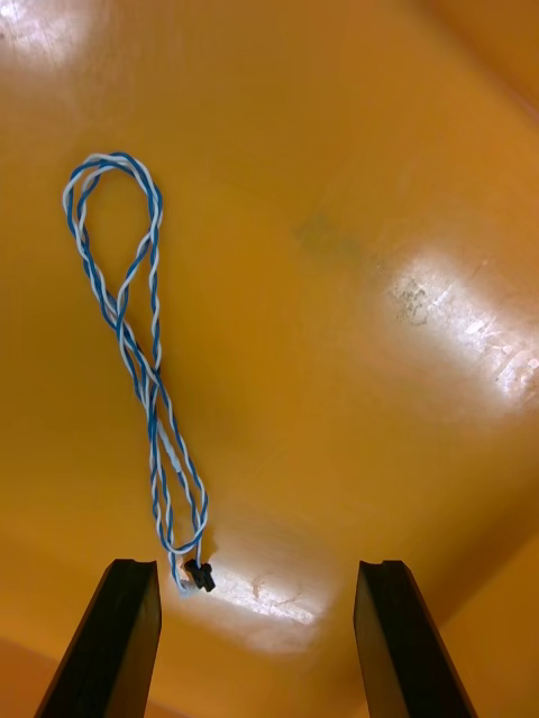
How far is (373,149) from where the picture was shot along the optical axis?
0.129 metres

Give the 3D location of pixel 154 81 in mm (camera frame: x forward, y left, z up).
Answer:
(120, 29, 76)

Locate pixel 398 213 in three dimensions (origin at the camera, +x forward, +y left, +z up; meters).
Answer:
(0.135, -0.042, 0.044)

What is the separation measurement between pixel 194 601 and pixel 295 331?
119 mm

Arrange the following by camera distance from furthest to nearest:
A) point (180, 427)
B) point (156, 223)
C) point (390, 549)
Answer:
point (390, 549)
point (180, 427)
point (156, 223)

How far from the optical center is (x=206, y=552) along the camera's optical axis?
17.0 cm

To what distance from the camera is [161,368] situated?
5.75 inches

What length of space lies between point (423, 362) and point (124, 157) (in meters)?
0.113

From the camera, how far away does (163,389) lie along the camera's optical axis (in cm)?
14.6

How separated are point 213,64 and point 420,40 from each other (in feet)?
0.188

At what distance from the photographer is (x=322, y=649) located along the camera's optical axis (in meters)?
0.191

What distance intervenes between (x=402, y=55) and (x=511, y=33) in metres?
0.029

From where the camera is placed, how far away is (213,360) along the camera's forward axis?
146mm

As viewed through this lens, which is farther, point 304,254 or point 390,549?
point 390,549

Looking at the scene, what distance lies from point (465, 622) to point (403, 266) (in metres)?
0.154

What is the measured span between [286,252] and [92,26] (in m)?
0.079

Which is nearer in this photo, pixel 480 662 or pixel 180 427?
pixel 180 427

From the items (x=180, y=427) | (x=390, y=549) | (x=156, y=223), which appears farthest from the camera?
(x=390, y=549)

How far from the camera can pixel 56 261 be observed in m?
0.134

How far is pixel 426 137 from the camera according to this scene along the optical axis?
0.422ft

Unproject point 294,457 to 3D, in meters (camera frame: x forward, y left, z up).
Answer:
(0.159, -0.013, -0.035)

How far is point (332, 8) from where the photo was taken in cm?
11.7
